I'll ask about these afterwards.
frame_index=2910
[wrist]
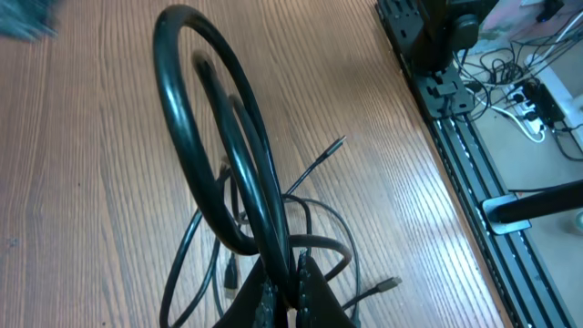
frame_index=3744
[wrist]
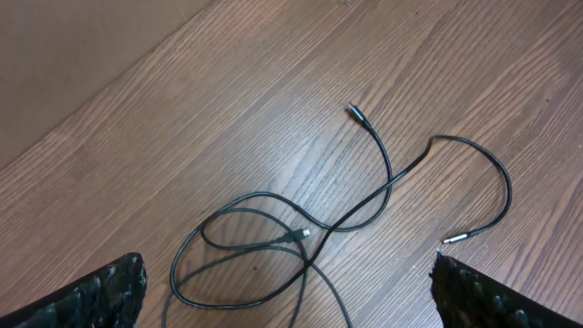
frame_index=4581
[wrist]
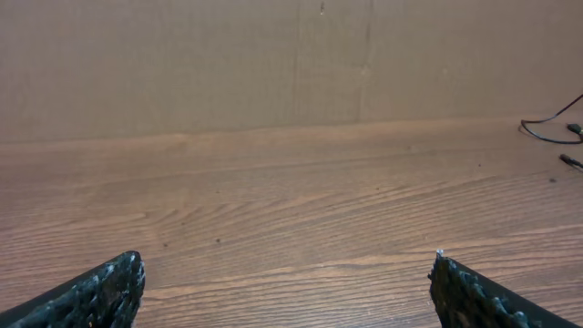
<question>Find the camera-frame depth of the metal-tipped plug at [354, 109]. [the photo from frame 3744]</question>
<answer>About 0.402 m.</answer>
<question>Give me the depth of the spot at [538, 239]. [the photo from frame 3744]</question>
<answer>That's 0.375 m.</answer>
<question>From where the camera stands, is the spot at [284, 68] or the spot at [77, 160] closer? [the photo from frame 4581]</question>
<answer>The spot at [77, 160] is the nearer one.</answer>
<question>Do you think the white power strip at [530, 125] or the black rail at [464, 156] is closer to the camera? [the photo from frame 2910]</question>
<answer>It's the black rail.</answer>
